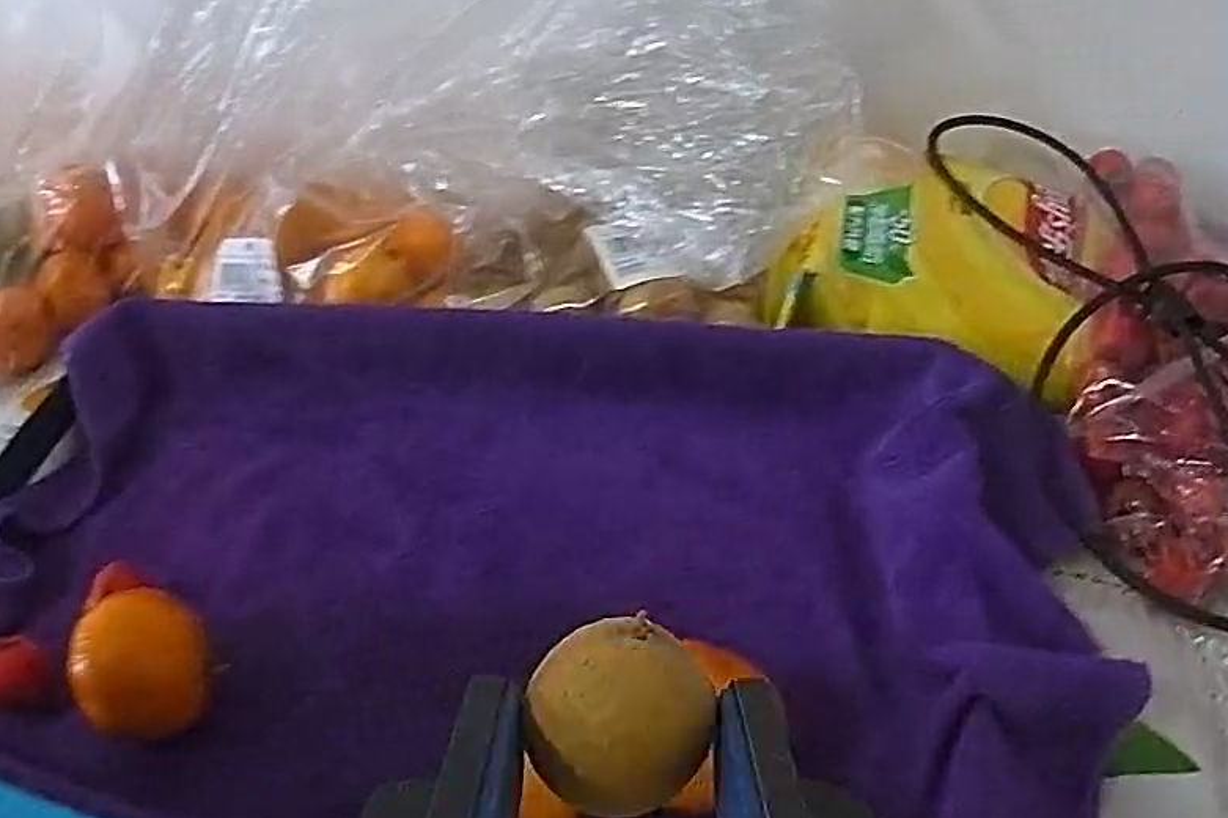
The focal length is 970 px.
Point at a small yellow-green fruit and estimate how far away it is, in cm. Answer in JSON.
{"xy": [620, 700], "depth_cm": 11.5}
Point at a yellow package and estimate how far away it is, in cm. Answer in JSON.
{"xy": [892, 254], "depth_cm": 32.9}
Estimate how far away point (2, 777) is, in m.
0.20
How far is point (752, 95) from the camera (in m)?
0.32
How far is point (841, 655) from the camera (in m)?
0.26
